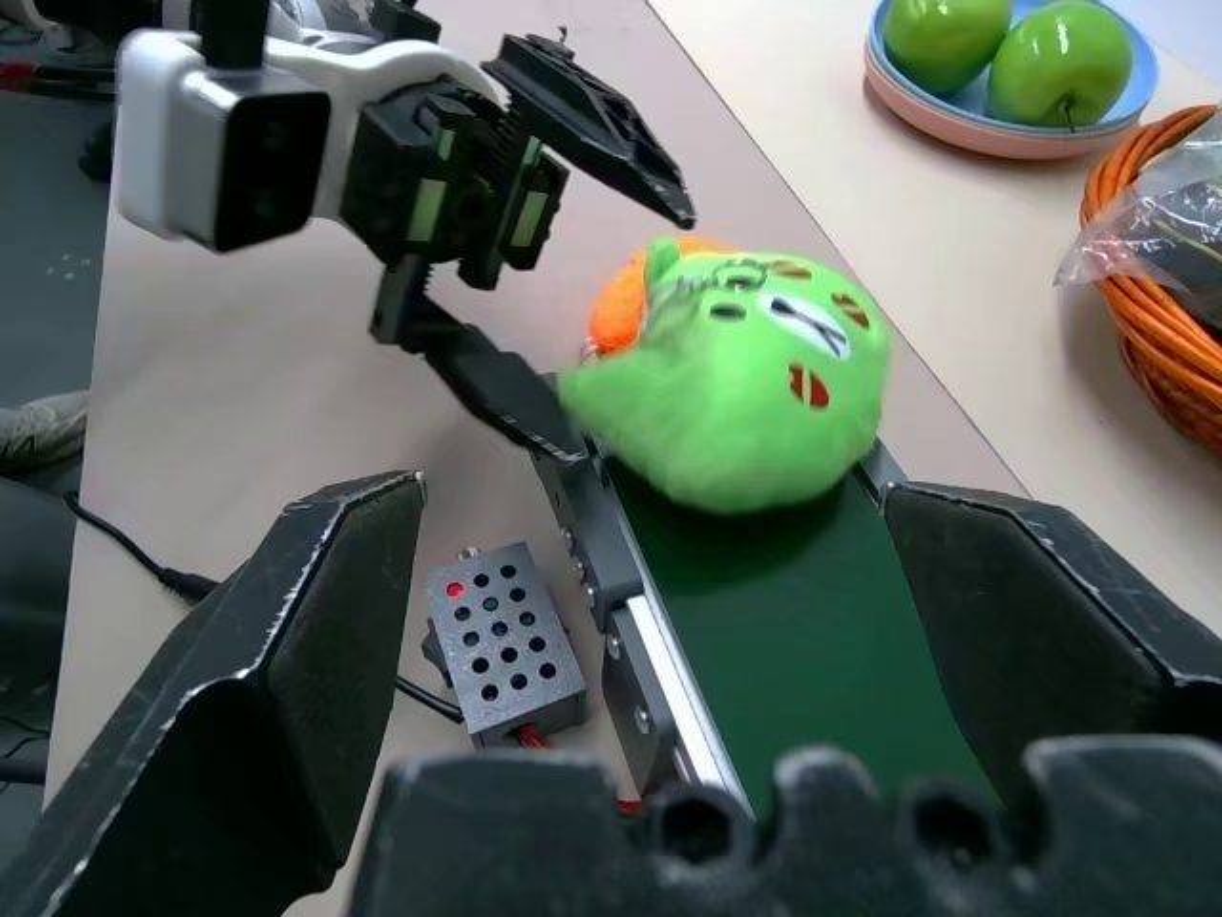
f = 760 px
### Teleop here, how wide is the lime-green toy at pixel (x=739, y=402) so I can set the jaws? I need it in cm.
I'd put it at 8.2 cm.

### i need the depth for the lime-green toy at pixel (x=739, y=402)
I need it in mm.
It's about 217 mm away.

